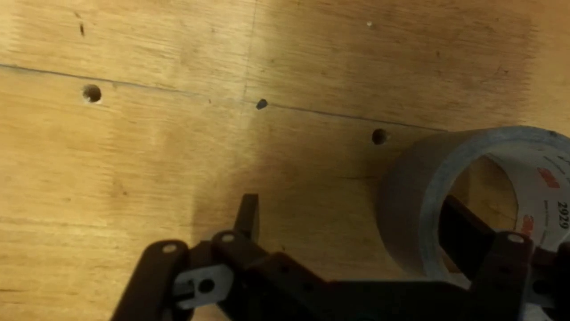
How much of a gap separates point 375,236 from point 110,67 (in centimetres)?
17.4

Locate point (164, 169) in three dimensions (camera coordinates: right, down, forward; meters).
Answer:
(-0.066, 0.004, 0.178)

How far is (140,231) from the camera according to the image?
0.177 metres

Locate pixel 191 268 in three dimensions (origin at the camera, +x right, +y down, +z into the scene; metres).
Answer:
(-0.031, 0.035, 0.108)

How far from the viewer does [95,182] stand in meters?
0.174

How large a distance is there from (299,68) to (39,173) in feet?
0.489

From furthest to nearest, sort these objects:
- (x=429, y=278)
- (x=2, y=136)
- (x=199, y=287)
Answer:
(x=2, y=136), (x=429, y=278), (x=199, y=287)

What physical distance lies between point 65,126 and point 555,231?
263mm

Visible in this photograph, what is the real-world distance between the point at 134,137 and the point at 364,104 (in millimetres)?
128

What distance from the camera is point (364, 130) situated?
0.188 meters

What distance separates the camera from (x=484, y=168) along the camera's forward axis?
0.195 meters

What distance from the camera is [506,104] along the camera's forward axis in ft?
0.641

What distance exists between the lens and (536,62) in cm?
19.7

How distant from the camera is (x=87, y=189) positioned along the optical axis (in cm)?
17.4

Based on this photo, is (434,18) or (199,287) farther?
(434,18)

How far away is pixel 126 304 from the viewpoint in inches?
3.29

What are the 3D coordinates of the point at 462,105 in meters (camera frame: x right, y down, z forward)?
(0.104, -0.033, 0.193)

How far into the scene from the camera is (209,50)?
179 millimetres

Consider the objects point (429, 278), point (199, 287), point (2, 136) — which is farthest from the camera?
point (2, 136)

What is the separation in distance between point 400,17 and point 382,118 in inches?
2.32

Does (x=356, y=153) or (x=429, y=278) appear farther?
(x=356, y=153)

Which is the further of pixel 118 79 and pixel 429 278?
pixel 118 79

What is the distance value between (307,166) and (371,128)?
0.141 ft
